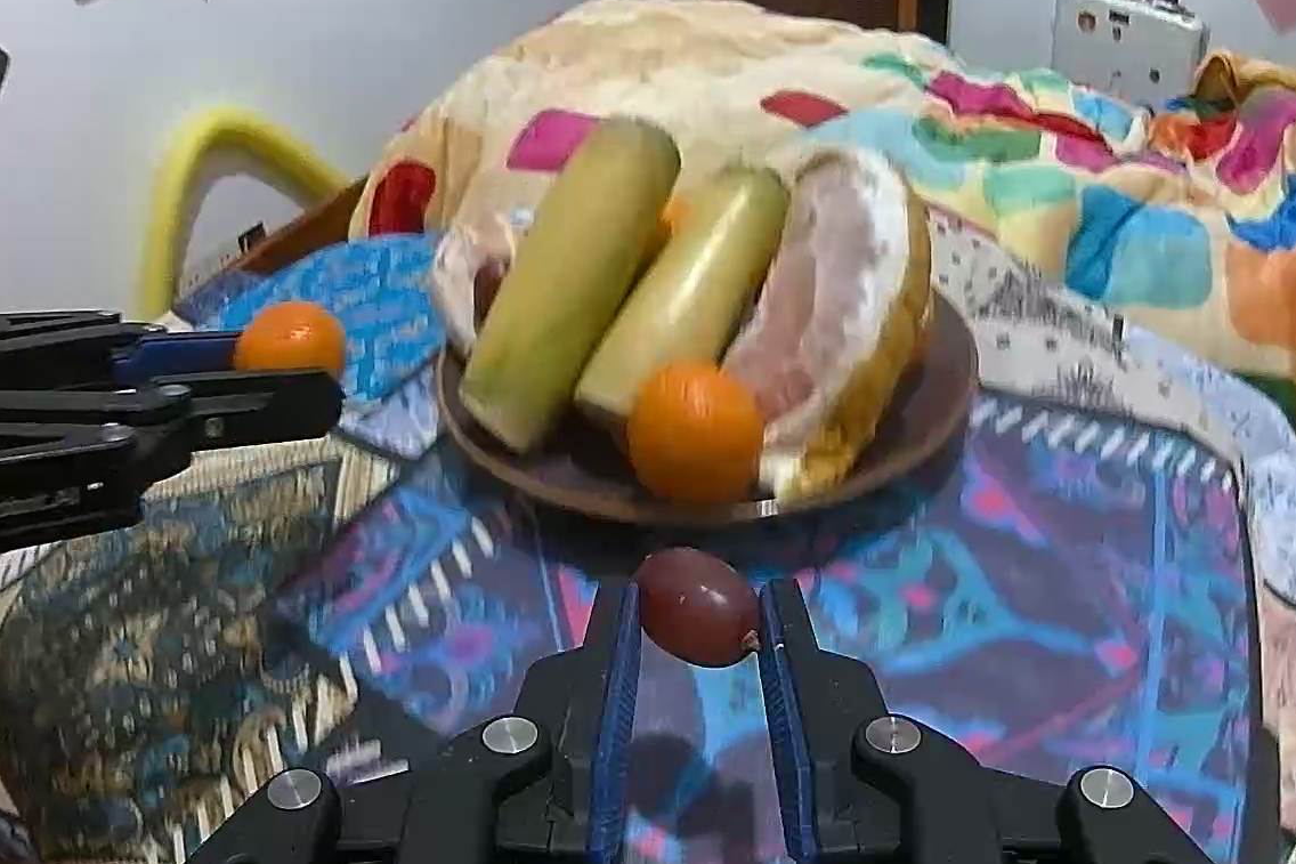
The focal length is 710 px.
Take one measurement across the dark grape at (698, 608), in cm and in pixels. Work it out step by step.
Physical size ≈ 2.1 cm
Endpoints: (694, 550), (704, 668)
Apparent size = sqrt((704 - 694)^2 + (668 - 550)^2) = 118 px
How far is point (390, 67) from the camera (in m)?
1.37
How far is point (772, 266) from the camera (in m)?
0.22
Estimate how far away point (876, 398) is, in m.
0.19
